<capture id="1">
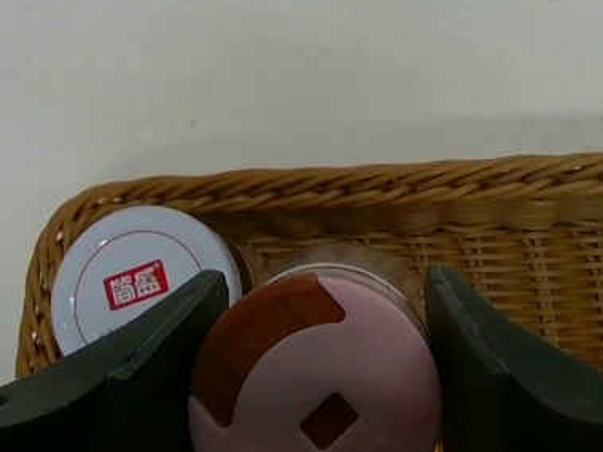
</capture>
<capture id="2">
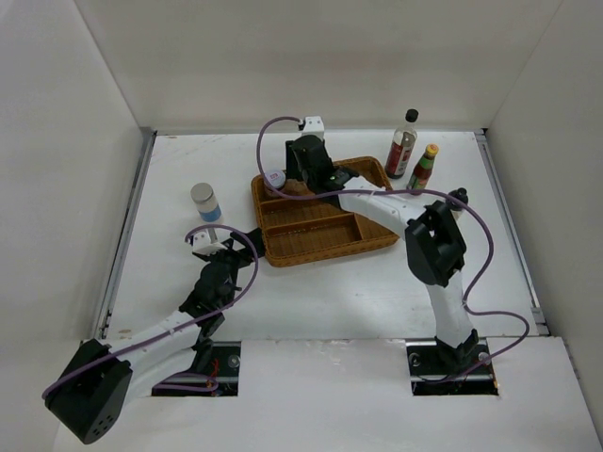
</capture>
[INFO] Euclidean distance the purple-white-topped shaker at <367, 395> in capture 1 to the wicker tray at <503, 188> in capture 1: 15.4 cm.
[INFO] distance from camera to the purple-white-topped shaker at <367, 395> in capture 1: 10.0 cm.
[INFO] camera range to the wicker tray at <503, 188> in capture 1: 23.3 cm.
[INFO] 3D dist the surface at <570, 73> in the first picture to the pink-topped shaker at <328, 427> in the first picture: 25.7 cm.
